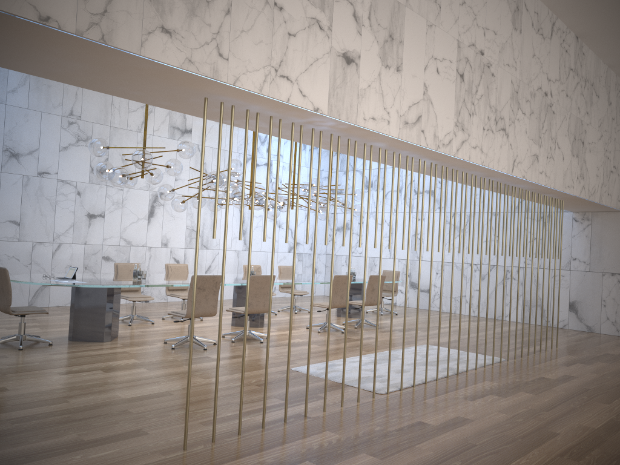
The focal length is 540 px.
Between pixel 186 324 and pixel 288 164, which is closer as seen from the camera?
pixel 186 324

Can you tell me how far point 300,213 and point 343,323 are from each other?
18.9 feet

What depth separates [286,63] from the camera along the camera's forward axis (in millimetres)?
3942

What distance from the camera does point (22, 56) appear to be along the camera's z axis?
3239 millimetres

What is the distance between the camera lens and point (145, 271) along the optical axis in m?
8.01

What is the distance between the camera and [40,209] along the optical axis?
33.8 ft

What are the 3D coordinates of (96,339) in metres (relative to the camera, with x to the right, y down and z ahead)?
(-2.89, 1.45, 7.28)

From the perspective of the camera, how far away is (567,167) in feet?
27.2

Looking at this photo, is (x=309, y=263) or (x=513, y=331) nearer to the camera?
(x=513, y=331)

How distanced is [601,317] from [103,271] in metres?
10.3

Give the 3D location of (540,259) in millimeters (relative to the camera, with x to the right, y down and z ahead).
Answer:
(5113, 596, 11886)

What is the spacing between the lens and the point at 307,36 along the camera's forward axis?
410cm

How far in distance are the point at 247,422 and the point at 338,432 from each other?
0.73 metres

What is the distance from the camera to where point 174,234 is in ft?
40.9

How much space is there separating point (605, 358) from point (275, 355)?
505 centimetres

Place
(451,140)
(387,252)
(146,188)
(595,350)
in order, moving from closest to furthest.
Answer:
(451,140), (595,350), (146,188), (387,252)

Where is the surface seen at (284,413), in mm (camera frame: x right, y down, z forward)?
(-222, 1560, 4634)

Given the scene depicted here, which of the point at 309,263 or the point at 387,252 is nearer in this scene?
the point at 387,252

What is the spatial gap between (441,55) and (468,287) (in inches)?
335

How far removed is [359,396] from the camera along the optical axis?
509 cm

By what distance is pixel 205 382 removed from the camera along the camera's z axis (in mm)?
5510

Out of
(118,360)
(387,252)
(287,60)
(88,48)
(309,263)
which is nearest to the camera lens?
(88,48)

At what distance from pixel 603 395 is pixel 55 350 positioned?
640cm
